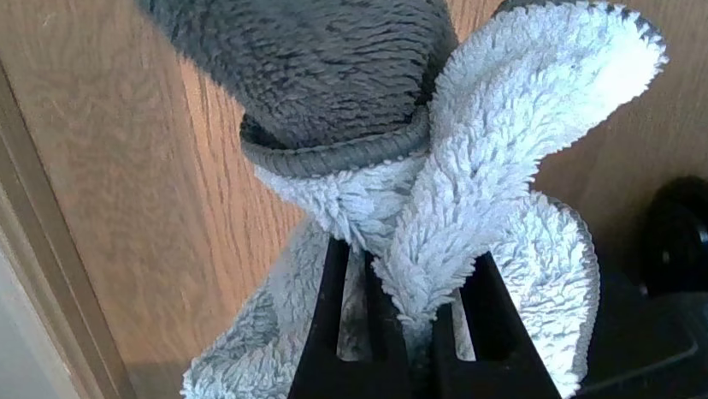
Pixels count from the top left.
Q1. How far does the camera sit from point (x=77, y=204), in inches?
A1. ~20.9 in

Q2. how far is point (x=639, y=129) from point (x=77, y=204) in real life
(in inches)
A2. ~20.5 in

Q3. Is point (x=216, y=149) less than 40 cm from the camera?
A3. nope

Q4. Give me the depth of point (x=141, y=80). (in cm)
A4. ~45.2 cm

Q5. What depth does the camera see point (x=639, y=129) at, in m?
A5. ~0.486 m

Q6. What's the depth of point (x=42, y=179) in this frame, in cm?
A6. ~50.6 cm

